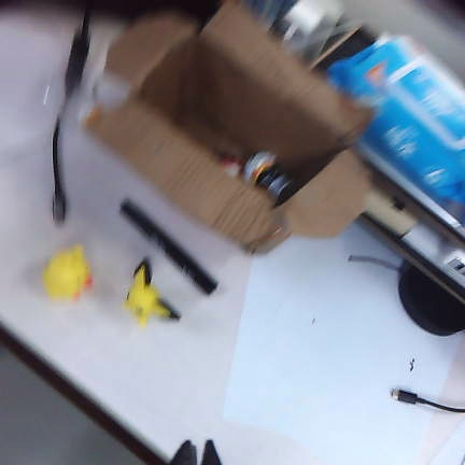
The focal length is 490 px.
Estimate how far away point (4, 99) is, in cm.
56.9
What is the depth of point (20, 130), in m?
0.558
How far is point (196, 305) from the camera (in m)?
0.531
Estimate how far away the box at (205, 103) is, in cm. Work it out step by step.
Physical span ~ 29.3 cm
Endpoints: (122, 35), (350, 221)
Apparent span = sqrt((350 - 122)**2 + (221 - 35)**2) = 294 px
Distance from the camera = focal length * physical span / apparent span = 490 * 29.3 / 294 = 48.8 cm
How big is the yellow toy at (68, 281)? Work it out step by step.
Physical span ~ 5.2 cm
Endpoints: (58, 252), (75, 300)
Apparent span = sqrt((75 - 58)**2 + (300 - 252)**2) = 51 px
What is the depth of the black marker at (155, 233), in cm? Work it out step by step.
Physical span ~ 14.2 cm
Endpoints: (123, 203), (214, 290)
Apparent span = sqrt((214 - 123)**2 + (290 - 203)**2) = 126 px
Distance from the camera = focal length * physical span / apparent span = 490 * 14.2 / 126 = 55.2 cm
